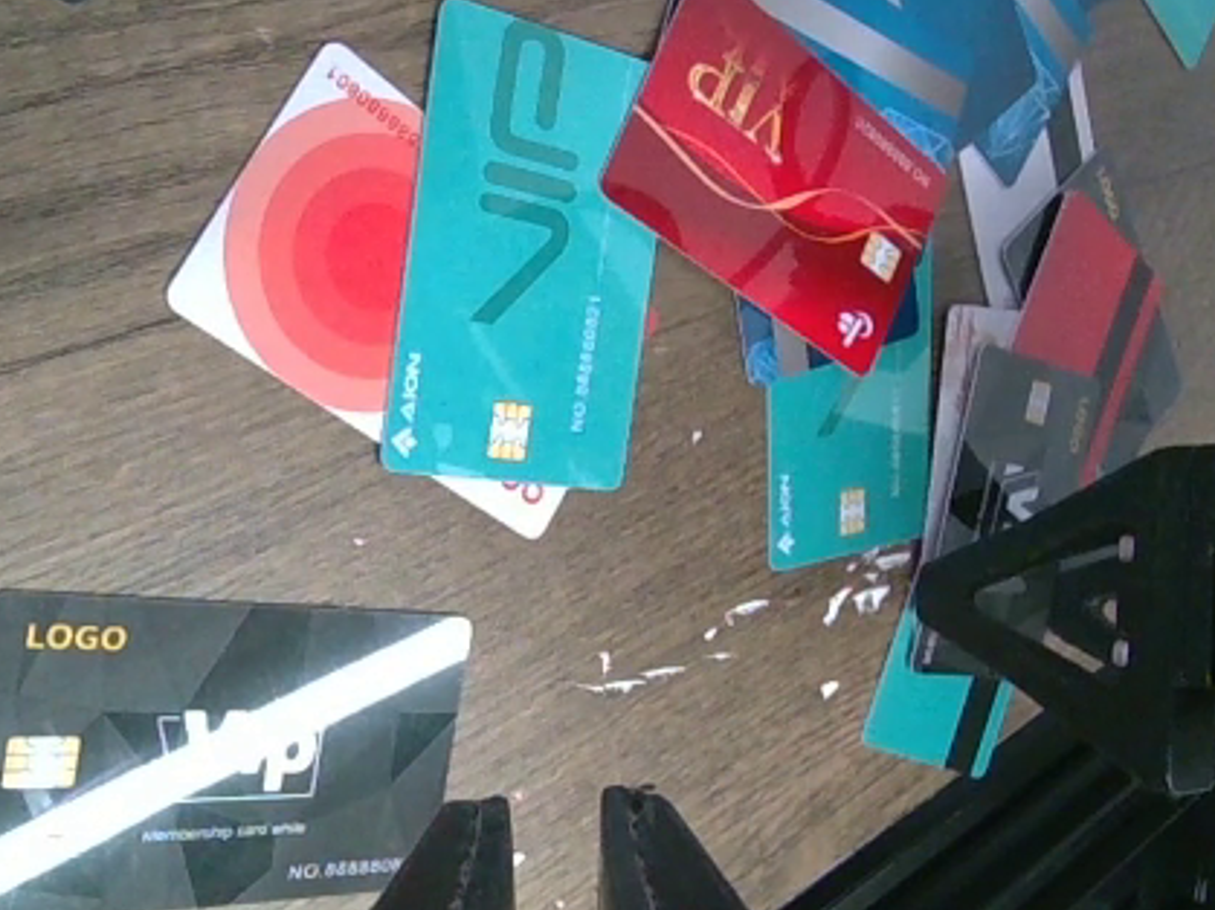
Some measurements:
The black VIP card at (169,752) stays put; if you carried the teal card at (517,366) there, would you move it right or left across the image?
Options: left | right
left
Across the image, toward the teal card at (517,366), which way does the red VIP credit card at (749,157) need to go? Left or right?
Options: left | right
left
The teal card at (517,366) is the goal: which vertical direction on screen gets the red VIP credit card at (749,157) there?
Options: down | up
down
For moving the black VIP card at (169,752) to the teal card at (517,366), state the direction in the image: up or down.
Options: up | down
up
